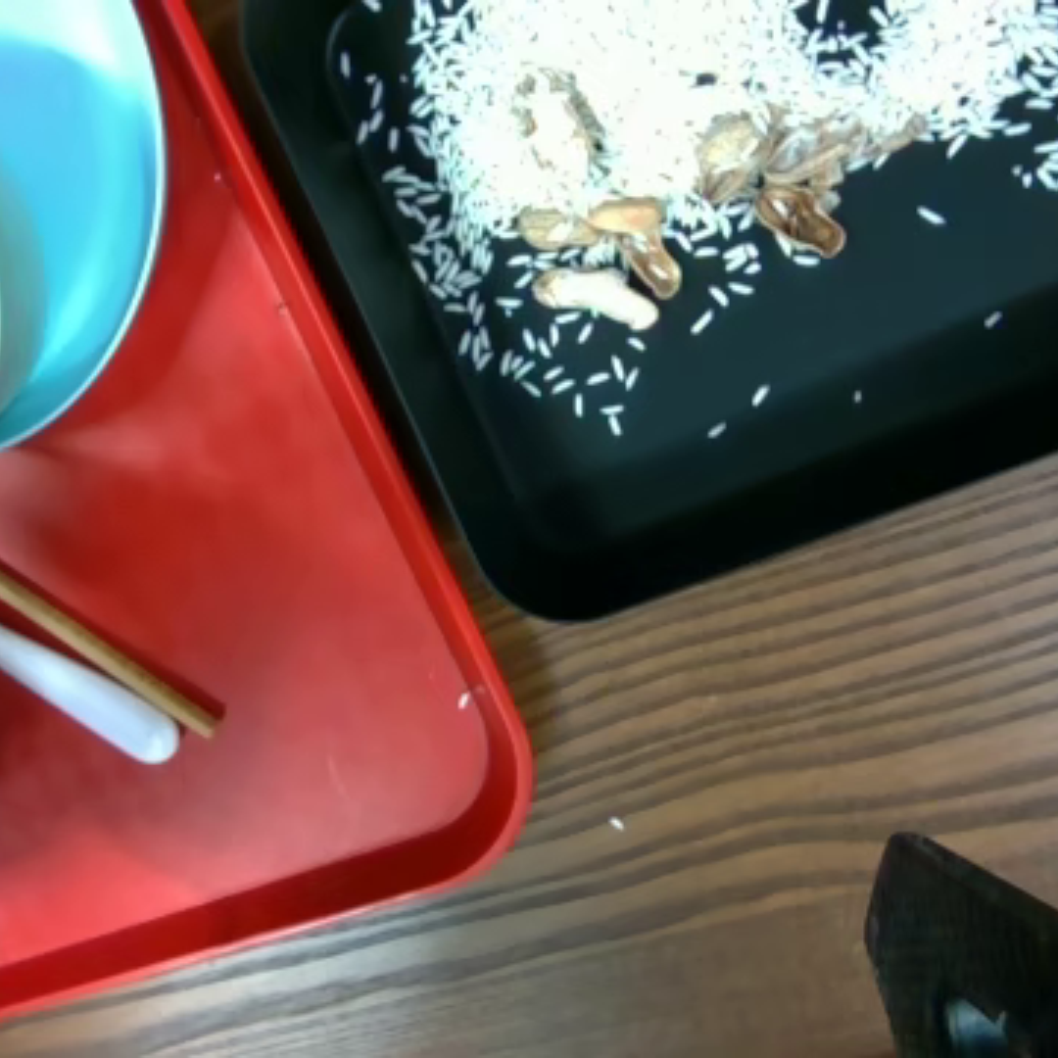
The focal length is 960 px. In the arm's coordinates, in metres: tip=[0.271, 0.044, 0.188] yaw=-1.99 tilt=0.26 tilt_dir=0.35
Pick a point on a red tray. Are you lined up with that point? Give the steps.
Red tray: pixel (207, 515)
Going straight down, the gripper lands at: (536, 488)
Error right in the image ≈ -0.104 m
Error up in the image ≈ -0.015 m
Image right, in the arm's axes = (cos(yaw), sin(yaw)) = (cos(-1.99), sin(-1.99)) = (-0.407, -0.913)
Image up, in the arm's axes = (-sin(yaw), cos(yaw)) = (0.913, -0.407)
Move = error right * image right + error up * image up = -0.104 * (-0.407, -0.913) + (-0.015) * (0.913, -0.407) = (0.029, 0.101) m
Target = tip + move = (0.271, 0.044) + (0.029, 0.101) = (0.300, 0.145) m
Distance to move = sqrt(0.029^2 + 0.101^2) = 0.105 m
Lined up (within 0.02 m)? 0.105 >= 0.02, so no
